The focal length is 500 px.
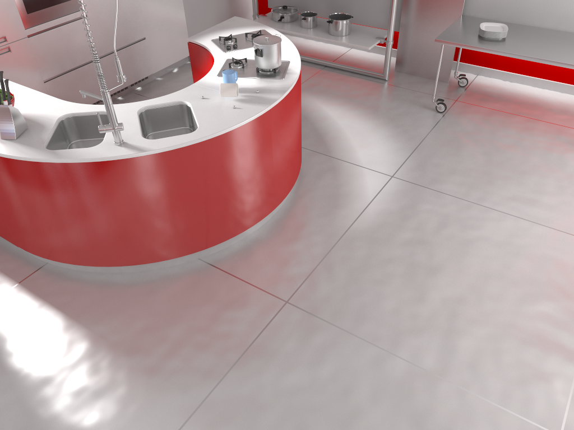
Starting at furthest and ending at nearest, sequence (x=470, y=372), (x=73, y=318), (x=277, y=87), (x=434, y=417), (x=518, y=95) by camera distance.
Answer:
(x=518, y=95) → (x=277, y=87) → (x=73, y=318) → (x=470, y=372) → (x=434, y=417)

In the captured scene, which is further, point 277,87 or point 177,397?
point 277,87

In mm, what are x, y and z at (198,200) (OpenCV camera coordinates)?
(-520, -87, 2912)

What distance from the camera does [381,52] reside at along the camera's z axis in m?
5.74

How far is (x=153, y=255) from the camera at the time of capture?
304 centimetres

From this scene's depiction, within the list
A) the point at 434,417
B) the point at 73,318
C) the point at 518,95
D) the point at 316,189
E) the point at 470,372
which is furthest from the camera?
the point at 518,95

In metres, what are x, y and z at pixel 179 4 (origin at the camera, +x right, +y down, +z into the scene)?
(-1.14, -2.23, 5.26)

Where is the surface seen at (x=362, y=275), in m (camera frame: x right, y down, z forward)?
(0.47, 0.38, 3.08)

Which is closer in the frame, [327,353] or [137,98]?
[327,353]

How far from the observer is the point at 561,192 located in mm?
3677

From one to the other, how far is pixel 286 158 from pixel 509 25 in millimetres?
2640

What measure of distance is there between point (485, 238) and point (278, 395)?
1.76m

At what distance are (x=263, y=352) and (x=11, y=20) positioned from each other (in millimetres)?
3262

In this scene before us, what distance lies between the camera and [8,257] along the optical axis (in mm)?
3283

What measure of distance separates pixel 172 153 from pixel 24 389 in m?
1.42

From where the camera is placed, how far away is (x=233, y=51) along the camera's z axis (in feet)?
11.9

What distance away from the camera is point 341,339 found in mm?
2719

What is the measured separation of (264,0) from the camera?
6.25 meters

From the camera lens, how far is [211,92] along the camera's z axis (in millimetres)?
3125

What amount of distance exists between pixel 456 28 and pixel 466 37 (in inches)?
8.3

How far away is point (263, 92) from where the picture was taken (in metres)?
3.11

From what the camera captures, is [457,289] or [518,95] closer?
[457,289]

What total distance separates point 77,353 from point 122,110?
141 centimetres
